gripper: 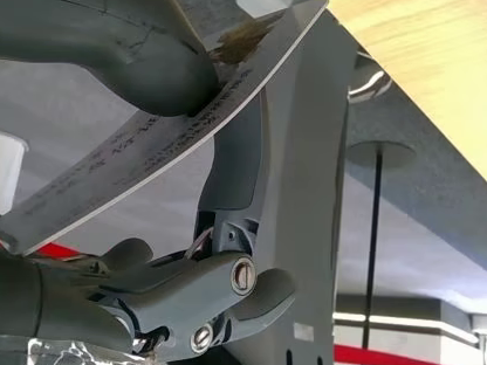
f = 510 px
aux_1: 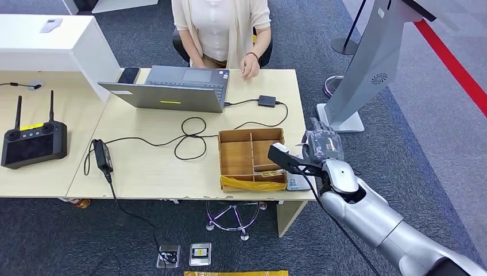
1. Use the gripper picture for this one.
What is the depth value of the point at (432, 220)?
3.05 m.
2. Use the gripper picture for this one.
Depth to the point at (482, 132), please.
0.40 m.
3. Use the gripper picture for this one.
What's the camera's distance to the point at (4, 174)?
2.66 m.
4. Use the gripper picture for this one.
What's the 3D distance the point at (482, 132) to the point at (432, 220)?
2.81 m.
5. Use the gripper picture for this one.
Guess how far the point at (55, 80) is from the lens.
2.01 m.
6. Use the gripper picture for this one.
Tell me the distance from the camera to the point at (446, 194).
2.65 m.
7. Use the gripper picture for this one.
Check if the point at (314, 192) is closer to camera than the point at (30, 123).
Yep.
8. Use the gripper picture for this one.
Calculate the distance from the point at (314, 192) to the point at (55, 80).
1.33 m.
